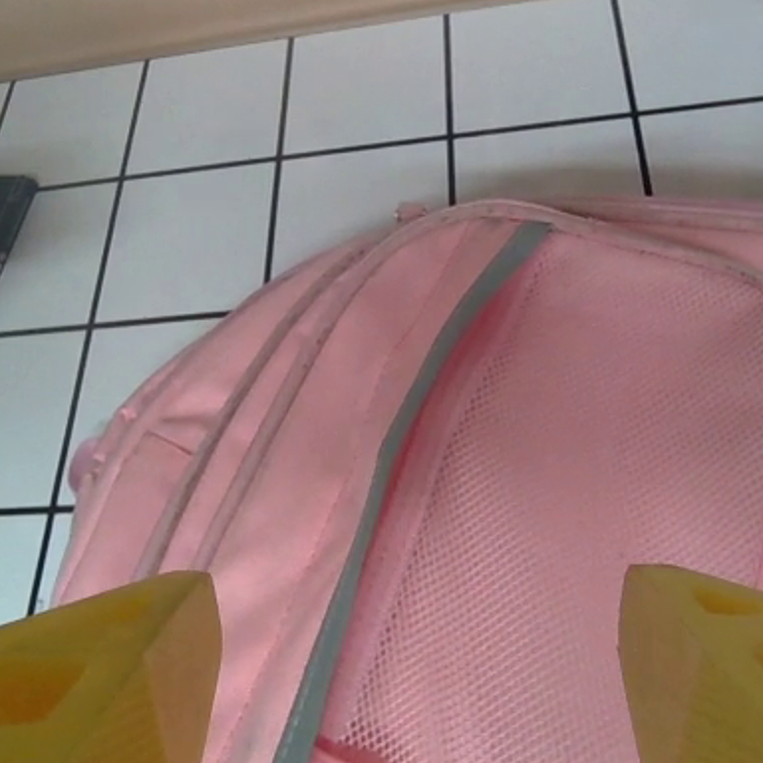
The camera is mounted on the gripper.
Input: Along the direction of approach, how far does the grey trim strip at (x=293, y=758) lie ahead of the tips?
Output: 5.7 cm
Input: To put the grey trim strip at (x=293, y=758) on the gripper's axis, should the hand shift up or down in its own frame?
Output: down
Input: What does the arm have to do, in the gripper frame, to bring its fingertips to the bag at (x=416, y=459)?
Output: right by 0.2 cm; down by 6.7 cm; forward by 12.0 cm
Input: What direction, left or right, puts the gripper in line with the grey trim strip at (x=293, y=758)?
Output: left
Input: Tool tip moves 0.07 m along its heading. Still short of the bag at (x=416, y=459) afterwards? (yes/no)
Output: yes
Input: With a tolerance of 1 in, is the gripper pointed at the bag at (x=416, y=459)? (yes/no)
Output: no
